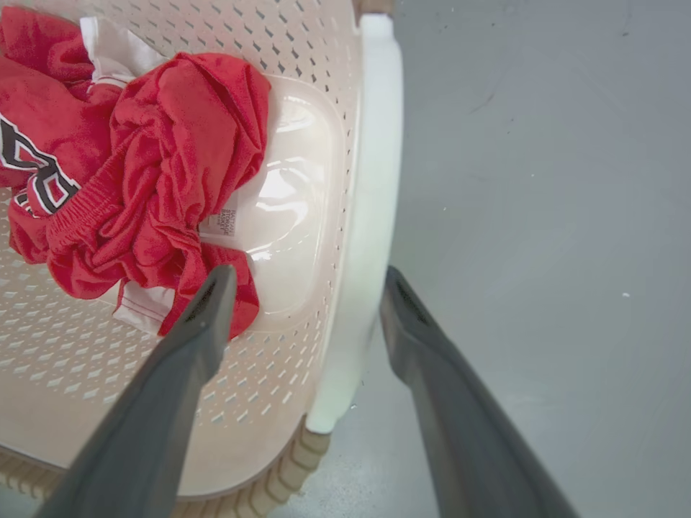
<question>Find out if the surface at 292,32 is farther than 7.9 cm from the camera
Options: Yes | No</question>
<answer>Yes</answer>
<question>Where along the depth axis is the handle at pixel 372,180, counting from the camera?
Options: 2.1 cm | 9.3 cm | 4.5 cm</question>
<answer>9.3 cm</answer>
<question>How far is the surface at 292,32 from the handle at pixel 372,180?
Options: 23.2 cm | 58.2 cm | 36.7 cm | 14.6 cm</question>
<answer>14.6 cm</answer>
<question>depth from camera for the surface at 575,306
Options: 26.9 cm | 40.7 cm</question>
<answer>26.9 cm</answer>
